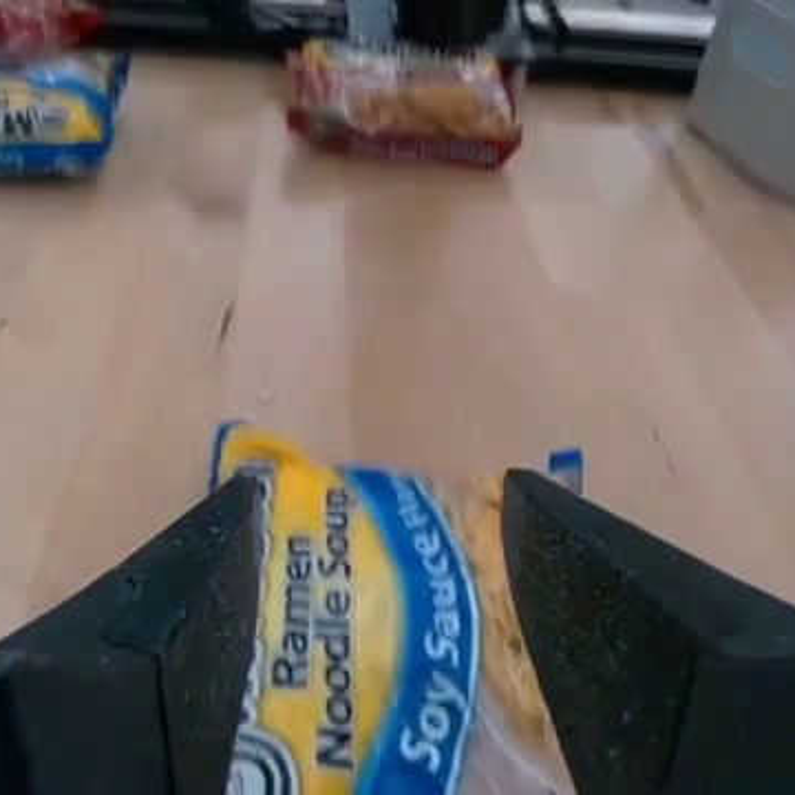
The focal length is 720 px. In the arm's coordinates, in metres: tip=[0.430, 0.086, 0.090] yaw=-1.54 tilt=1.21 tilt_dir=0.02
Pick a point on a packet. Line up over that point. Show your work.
Packet: at (354, 608)
Going straight down, the gripper lands at: (339, 712)
Error right in the picture ≈ 0.005 m
Error up in the picture ≈ 0.023 m
Picture right, in the arm's axes = (cos(yaw), sin(yaw)) = (cos(-1.54), sin(-1.54)) = (0.031, -1.000)
Picture up, in the arm's axes = (-sin(yaw), cos(yaw)) = (1.000, 0.031)
Move = error right × picture right + error up × picture up = 0.005 × (0.031, -1.000) + 0.023 × (1.000, 0.031) = (0.023, -0.004) m
New position = tip + move = (0.430, 0.086) + (0.023, -0.004) = (0.453, 0.082) m
Distance to move = √(0.023² + (-0.004)²) = 0.023 m
Already lined up (within 0.02 m)? 0.023 ≥ 0.02, so no
